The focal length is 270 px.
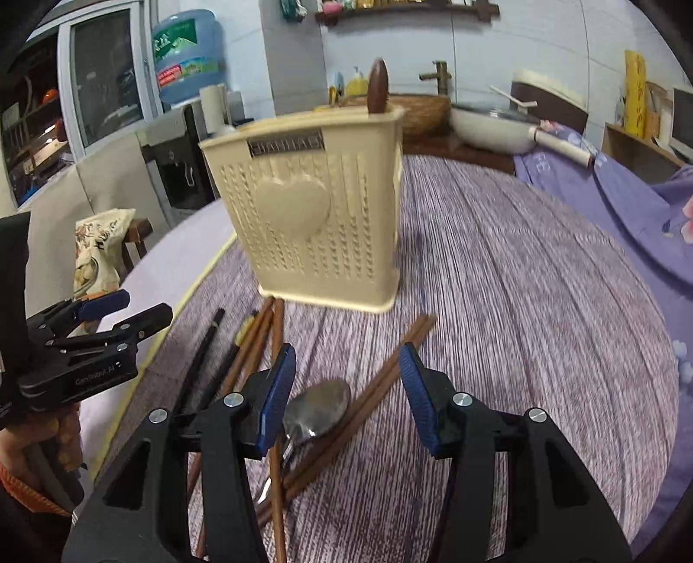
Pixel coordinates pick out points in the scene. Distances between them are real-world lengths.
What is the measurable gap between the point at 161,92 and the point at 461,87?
1.160 meters

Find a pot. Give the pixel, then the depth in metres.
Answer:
(490, 126), 0.526 metres

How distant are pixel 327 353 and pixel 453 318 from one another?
0.106 metres

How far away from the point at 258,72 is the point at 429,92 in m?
0.675

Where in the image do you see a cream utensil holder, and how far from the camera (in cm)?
[312, 217], 17.3 cm

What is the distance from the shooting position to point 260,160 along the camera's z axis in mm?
154

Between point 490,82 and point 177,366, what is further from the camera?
point 490,82

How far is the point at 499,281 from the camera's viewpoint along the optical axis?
23.2cm

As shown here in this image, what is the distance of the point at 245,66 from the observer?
0.699 m

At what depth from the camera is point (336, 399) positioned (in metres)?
0.161

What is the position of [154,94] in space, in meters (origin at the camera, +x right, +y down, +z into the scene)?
(-0.829, -0.799, 0.709)

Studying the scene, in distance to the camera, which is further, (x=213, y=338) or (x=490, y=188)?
(x=490, y=188)

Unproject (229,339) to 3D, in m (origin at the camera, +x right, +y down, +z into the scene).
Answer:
(-0.103, 0.053, 0.215)

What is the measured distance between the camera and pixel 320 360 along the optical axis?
192 mm

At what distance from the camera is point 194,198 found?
0.875m

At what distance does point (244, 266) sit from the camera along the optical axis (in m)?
0.294

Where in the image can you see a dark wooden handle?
[378,87]

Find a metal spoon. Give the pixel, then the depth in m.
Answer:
(321, 409), 0.153 m

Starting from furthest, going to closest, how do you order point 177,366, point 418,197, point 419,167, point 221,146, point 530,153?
point 530,153
point 419,167
point 418,197
point 177,366
point 221,146

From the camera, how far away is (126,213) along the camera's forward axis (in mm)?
445
